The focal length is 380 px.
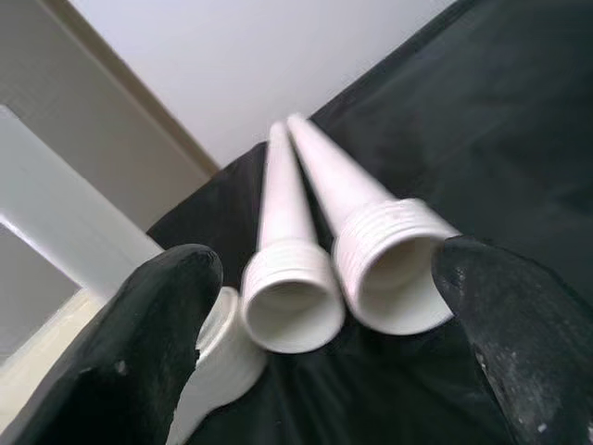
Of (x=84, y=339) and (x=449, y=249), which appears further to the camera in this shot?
(x=449, y=249)

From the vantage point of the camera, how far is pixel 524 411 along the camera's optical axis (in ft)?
0.22

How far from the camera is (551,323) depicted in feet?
0.20

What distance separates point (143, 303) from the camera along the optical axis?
0.218 ft

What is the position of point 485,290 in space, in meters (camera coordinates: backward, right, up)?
(-0.078, 0.039, -0.015)

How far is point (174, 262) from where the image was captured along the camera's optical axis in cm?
8.1

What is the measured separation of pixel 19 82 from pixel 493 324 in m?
1.02

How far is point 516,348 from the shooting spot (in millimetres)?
70

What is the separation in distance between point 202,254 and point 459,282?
6.3cm

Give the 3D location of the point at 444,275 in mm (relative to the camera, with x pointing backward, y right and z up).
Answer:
(-96, 38, -15)

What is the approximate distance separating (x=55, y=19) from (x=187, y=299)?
1.02m

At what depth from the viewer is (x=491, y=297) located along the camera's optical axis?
7.6 centimetres

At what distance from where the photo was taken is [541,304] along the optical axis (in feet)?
0.21

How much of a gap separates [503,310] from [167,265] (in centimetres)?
6.9

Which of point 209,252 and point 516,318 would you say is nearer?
point 516,318

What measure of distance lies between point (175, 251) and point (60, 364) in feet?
0.12

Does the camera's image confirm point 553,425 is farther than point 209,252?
No

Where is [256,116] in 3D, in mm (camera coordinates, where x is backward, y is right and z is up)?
(-790, -86, 214)

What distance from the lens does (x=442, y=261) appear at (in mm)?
96

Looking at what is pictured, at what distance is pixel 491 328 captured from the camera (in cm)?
7.8

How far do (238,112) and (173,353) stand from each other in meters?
0.77
